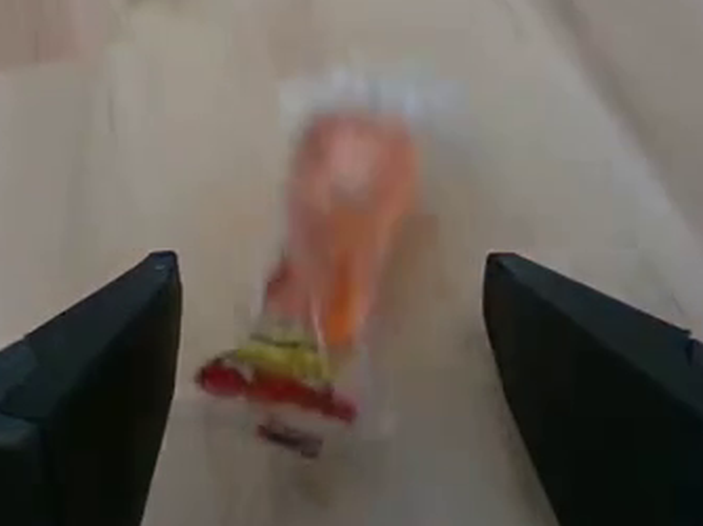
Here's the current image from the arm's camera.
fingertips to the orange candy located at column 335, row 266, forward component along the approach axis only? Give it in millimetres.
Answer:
Approximately 6 millimetres
